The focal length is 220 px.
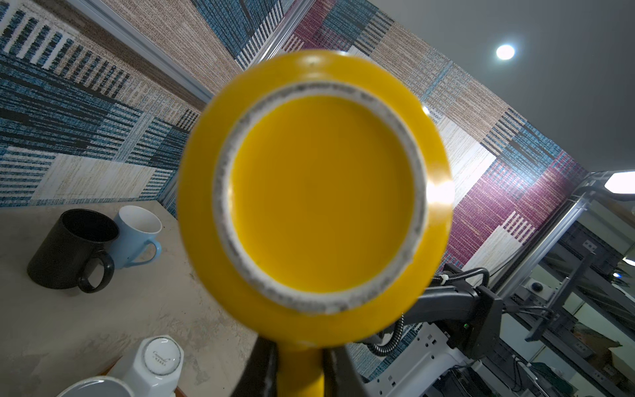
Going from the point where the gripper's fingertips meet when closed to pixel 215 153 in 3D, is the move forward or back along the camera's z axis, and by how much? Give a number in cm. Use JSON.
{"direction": "back", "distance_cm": 4.2}

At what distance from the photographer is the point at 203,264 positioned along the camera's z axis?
0.054 meters

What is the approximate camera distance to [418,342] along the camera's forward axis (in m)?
0.415

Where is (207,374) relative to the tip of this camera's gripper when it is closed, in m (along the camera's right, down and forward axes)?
(-0.183, 0.273, 0.326)

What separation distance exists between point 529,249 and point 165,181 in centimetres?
117.2

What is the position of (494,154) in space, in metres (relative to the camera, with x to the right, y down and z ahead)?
(0.579, -0.106, 0.677)

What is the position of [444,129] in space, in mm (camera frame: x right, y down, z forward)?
(433, -181, 689)

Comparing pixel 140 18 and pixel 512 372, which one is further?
pixel 512 372

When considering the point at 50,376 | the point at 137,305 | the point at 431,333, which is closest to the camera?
the point at 50,376

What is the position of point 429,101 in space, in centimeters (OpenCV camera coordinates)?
(38.8, -26.2, 69.1)

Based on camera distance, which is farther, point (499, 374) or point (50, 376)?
point (499, 374)

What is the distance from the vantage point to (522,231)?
676 millimetres

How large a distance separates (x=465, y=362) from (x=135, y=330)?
586 mm

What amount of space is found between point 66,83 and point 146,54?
0.475ft

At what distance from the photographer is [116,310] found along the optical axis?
398mm

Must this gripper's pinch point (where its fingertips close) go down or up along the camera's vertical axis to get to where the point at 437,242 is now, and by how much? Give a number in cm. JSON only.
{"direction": "up", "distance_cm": 3.9}

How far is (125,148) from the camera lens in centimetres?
57.4

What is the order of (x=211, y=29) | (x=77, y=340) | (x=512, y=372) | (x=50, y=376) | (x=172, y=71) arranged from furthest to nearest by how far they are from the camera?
(x=512, y=372) > (x=211, y=29) > (x=172, y=71) > (x=77, y=340) > (x=50, y=376)

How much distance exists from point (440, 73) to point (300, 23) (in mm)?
468

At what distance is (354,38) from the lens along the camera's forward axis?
0.711 metres

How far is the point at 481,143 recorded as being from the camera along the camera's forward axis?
680 mm

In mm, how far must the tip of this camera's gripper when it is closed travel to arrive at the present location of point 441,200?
72

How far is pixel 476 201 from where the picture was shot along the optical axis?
68.6 centimetres

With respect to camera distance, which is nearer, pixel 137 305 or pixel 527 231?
pixel 137 305

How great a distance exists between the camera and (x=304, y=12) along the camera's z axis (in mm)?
726

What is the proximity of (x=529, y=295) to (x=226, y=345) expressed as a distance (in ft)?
2.736

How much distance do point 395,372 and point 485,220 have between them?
527mm
